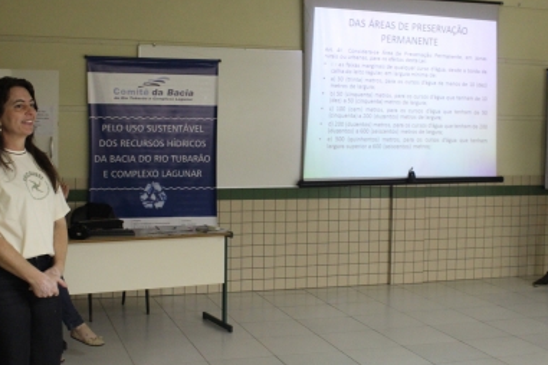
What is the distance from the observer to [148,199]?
21.0 feet

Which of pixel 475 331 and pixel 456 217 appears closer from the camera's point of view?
pixel 475 331

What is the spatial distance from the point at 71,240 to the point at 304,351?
1.62 meters

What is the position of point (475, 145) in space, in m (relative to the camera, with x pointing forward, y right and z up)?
(7.25, 1.85, 0.34)

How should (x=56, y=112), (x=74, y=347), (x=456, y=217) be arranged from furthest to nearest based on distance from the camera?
1. (x=456, y=217)
2. (x=56, y=112)
3. (x=74, y=347)

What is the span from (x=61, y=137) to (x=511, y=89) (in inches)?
161

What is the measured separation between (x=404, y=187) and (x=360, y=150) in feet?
1.93

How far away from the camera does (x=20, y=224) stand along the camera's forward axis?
2.99m

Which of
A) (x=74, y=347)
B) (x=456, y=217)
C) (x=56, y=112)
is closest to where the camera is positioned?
(x=74, y=347)

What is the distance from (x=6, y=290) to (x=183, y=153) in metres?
3.57

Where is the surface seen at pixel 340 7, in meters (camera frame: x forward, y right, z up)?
(6.74, 0.56, 1.49)

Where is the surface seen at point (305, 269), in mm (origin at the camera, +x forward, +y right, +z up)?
(6883, 275, -753)

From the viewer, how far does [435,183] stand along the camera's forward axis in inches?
280

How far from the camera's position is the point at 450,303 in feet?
21.0

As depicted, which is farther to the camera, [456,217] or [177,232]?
[456,217]

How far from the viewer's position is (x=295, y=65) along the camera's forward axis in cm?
670

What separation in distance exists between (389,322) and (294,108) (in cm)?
201

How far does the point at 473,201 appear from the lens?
24.1 feet

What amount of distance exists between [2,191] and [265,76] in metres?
3.91

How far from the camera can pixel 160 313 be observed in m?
5.98

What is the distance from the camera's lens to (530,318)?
597 cm

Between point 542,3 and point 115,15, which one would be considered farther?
point 542,3

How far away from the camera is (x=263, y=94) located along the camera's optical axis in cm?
666
